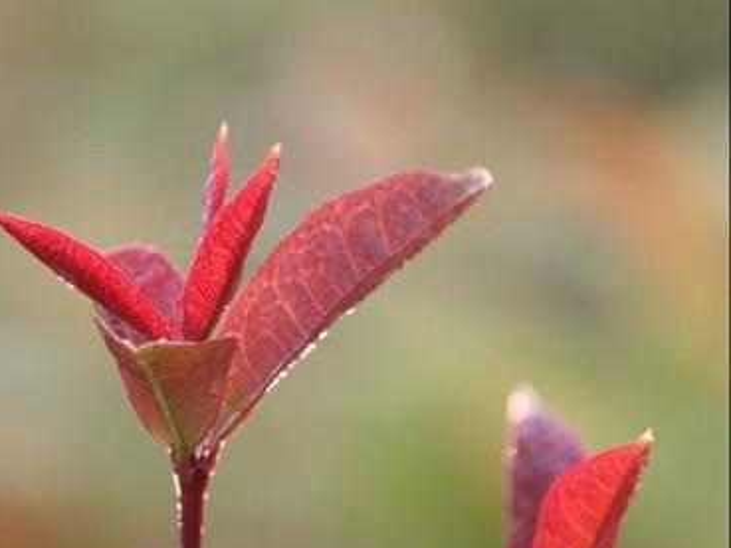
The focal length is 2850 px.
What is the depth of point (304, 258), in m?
0.245
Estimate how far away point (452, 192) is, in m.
0.248
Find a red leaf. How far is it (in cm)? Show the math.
Position in the image: (333, 272)
Edge pixels: (216, 430), (484, 171)
Span in the image = sqrt((484 - 216)^2 + (430 - 171)^2) = 373 px
Physical span: about 3.2 cm
Depth = focal length * physical span / span in the image = 2850 * 3.2 / 373 = 24.5 cm
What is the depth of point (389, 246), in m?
0.246
